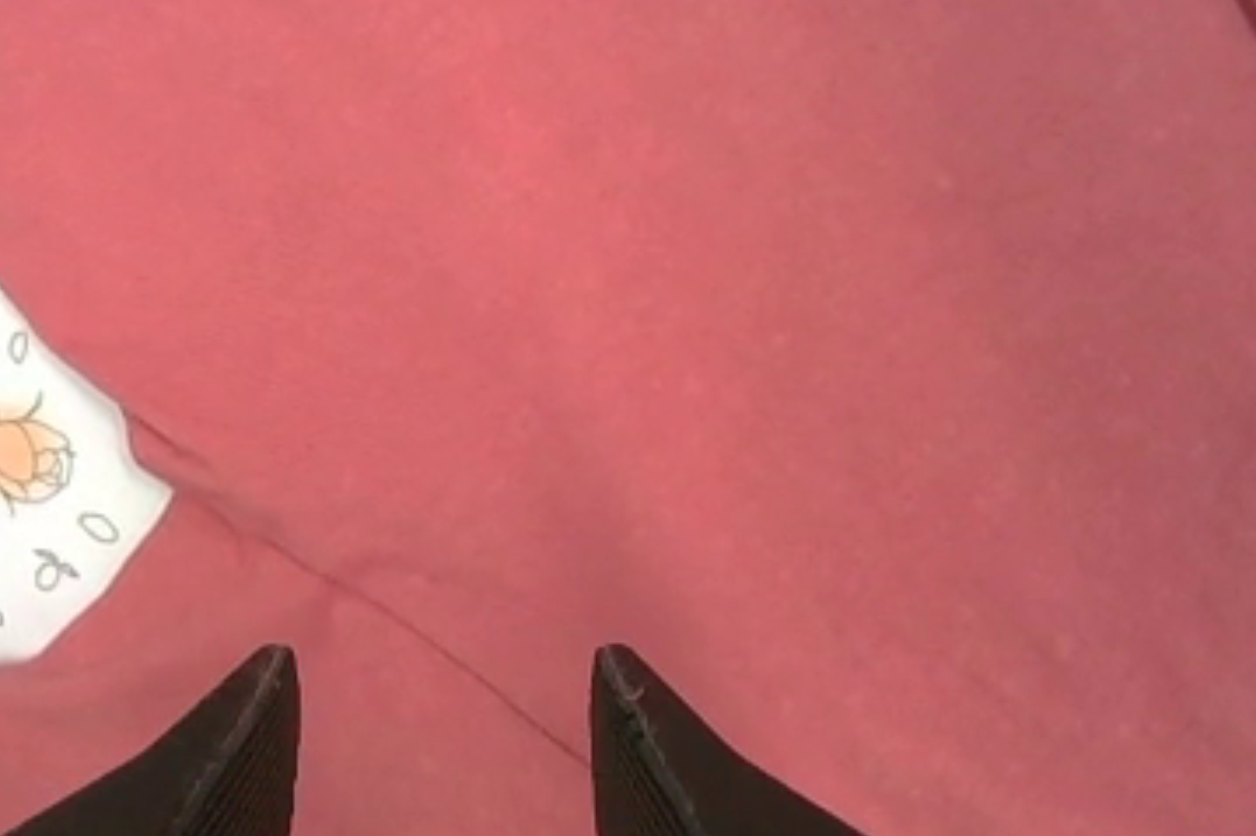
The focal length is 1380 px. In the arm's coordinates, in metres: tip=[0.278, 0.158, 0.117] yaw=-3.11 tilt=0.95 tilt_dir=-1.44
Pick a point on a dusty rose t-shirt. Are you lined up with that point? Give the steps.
Dusty rose t-shirt: at (648, 145)
Where the gripper would land, going straight down: (522, 649)
Gap right in the picture: about 0.024 m
Gap up in the picture: about 0.093 m
Picture right, in the arm's axes = (cos(yaw), sin(yaw)) = (cos(-3.11), sin(-3.11)) = (-1.000, -0.032)
Picture up, in the arm's axes = (-sin(yaw), cos(yaw)) = (0.032, -1.000)
Move = gap right * picture right + gap up * picture up = 0.024 * (-1.000, -0.032) + 0.093 * (0.032, -1.000) = (-0.021, -0.094) m
Target = tip + move = (0.278, 0.158) + (-0.021, -0.094) = (0.257, 0.064) m
Length of the move = sqrt((-0.021)^2 + (-0.094)^2) = 0.096 m
Lined up (within 0.02 m)? 0.096 >= 0.02, so no
